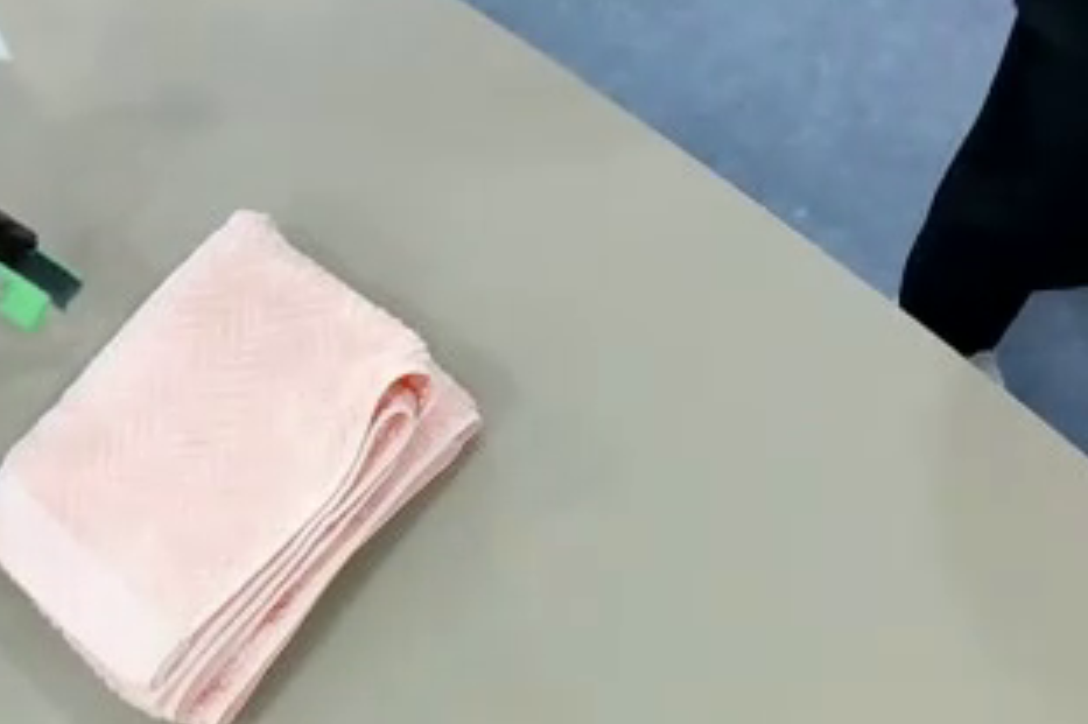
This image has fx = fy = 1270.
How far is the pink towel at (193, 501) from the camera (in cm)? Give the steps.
Physical size ≈ 24.6 cm
Edges: (74, 641), (362, 303)
Apparent size = sqrt((362 - 74)^2 + (641 - 303)^2) = 444 px
Depth = focal length * physical size / apparent size = 1270 * 24.6 / 444 = 70.4 cm
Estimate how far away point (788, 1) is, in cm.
180.8
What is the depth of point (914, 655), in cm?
67.1
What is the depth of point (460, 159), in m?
0.785
